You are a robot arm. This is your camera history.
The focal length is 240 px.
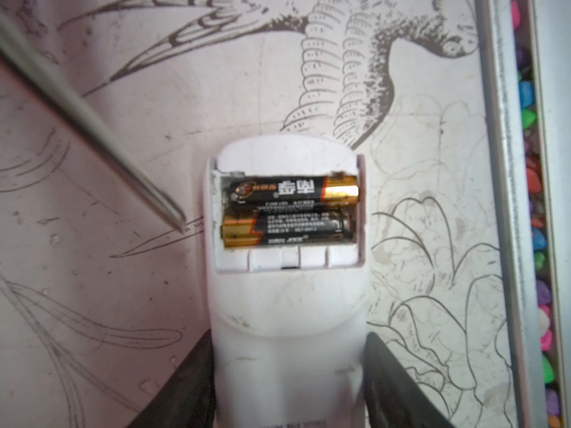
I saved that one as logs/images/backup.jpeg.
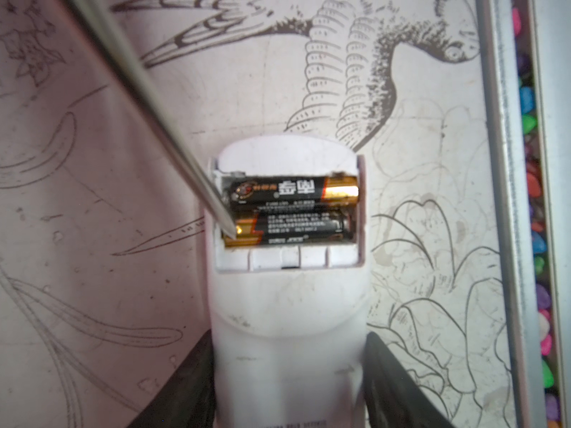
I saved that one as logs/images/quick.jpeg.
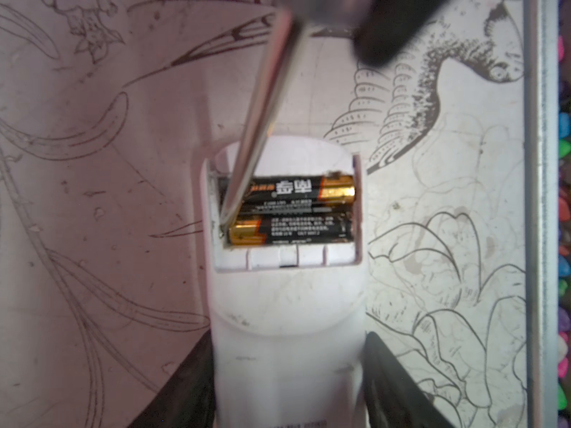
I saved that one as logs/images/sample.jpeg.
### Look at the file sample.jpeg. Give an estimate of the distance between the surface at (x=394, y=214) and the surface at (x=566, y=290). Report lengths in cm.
approx. 8.9 cm

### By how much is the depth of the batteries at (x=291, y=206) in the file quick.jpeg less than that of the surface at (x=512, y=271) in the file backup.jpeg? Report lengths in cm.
2.1 cm

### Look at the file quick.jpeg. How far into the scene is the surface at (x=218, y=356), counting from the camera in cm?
approx. 8.4 cm

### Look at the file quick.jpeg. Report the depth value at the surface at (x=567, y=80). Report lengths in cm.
approx. 9.7 cm

